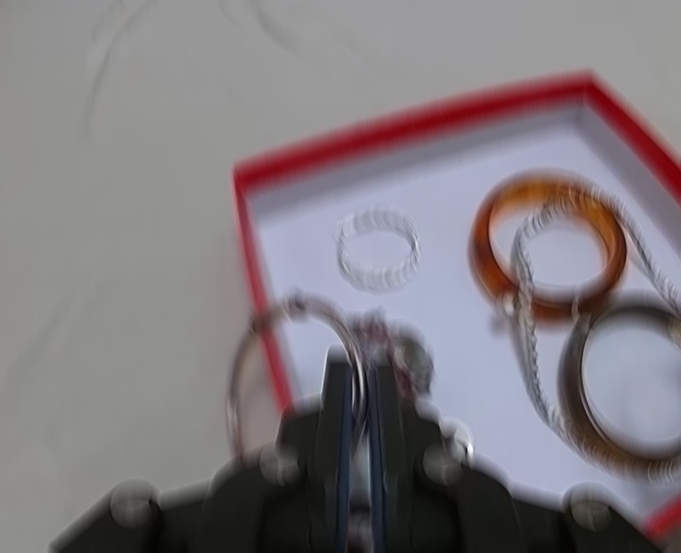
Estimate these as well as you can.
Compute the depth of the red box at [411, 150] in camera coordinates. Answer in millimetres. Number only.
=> 238
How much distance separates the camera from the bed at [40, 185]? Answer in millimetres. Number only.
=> 297
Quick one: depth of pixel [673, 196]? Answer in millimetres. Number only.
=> 196
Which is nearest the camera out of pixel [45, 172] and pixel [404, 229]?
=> pixel [404, 229]
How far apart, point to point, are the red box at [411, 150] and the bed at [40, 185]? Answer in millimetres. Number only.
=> 265
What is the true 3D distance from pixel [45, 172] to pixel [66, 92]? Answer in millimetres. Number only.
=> 118
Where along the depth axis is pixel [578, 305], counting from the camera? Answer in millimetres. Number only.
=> 188
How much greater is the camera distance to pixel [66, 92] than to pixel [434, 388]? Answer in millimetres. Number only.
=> 180
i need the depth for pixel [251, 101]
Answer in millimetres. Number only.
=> 313
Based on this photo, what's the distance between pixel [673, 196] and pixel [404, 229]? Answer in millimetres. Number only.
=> 142
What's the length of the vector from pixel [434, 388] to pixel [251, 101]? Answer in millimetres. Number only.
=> 231
